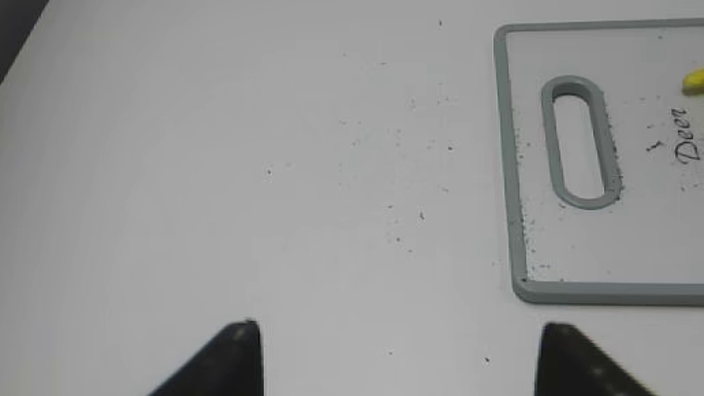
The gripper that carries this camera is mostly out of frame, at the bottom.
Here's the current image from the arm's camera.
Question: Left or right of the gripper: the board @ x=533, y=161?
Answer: right

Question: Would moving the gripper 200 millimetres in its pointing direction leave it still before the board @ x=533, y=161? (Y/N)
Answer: Y

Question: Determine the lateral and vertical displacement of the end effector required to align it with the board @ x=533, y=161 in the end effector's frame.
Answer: right by 88 millimetres / down by 56 millimetres

